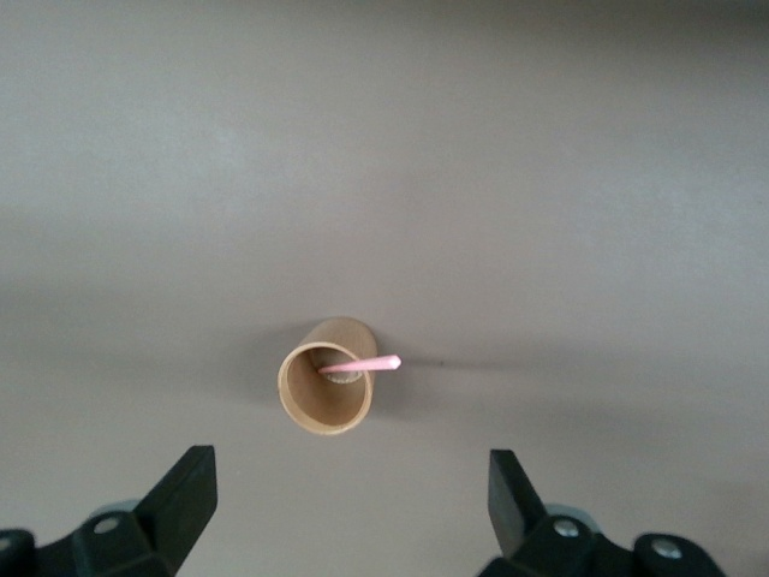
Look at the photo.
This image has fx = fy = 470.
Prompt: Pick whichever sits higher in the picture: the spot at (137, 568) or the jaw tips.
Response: The jaw tips.

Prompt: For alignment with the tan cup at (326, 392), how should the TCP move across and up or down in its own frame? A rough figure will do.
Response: 5 cm to the left; 8 cm down.

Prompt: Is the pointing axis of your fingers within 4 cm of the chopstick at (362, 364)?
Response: Yes.

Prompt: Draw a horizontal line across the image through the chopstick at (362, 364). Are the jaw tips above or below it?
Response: Below.

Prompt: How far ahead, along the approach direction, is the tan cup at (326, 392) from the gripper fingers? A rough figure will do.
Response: Approximately 31 cm.

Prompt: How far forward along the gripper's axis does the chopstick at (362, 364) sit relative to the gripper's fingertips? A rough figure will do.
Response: Approximately 20 cm.

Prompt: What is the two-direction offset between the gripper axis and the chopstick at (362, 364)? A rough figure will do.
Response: 1 cm to the left; 2 cm down.

